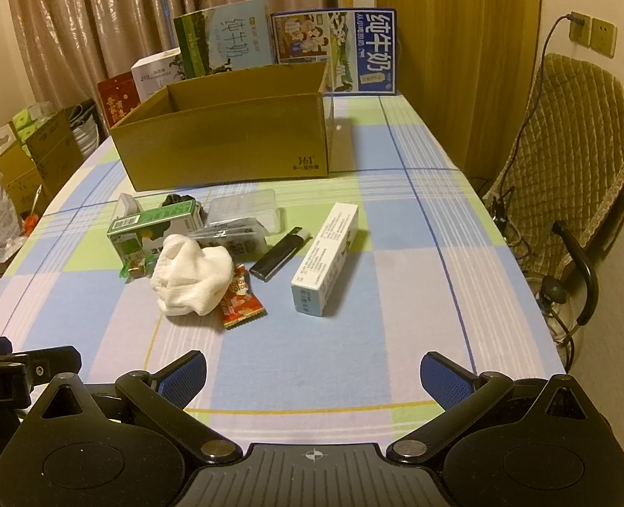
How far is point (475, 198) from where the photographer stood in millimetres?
411

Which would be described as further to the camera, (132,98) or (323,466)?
(132,98)

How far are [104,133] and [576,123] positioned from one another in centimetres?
207.5

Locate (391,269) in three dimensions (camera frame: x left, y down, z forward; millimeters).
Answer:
(-82, 16, 332)

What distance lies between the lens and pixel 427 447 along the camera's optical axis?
0.179ft

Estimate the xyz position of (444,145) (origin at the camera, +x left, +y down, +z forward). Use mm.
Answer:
(-404, -339, 915)

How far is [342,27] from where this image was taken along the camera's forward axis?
0.607m

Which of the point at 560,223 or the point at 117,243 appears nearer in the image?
the point at 117,243

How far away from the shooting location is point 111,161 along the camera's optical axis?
2.068ft

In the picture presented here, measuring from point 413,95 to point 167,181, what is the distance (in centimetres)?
68.5

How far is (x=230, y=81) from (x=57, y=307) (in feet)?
1.617

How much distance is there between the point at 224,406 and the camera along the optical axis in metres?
0.240

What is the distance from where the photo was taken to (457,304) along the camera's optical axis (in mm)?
291

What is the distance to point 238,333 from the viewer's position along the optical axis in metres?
0.291

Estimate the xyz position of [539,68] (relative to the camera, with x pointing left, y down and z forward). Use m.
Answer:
(-0.605, -0.512, 0.614)

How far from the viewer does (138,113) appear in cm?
48.3

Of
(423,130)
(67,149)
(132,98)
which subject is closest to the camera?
(423,130)

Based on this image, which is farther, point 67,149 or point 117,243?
point 67,149

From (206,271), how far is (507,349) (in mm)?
286

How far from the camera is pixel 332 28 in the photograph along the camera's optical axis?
61.1 centimetres

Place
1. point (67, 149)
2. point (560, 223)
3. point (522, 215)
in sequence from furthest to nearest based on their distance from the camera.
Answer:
point (67, 149), point (522, 215), point (560, 223)

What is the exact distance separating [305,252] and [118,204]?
277 mm

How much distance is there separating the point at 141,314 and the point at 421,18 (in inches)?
34.74
